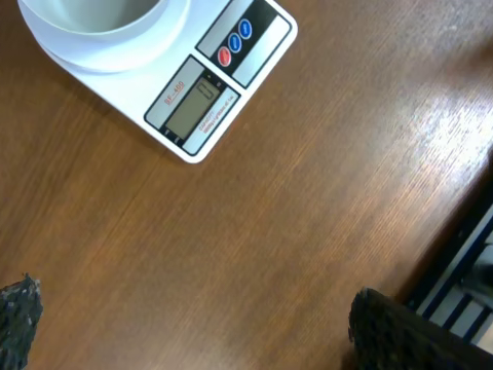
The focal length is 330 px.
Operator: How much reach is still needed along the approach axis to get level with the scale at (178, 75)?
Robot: 22 cm.
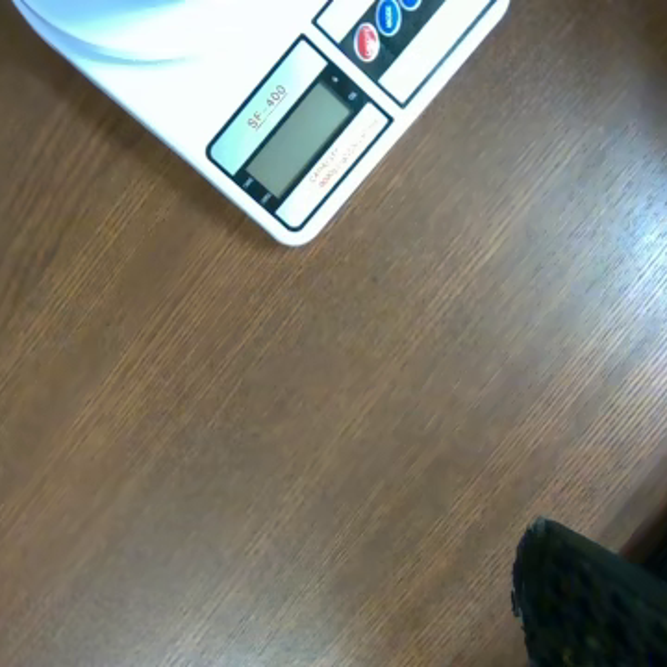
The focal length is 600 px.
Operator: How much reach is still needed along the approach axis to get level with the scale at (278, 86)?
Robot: 21 cm.
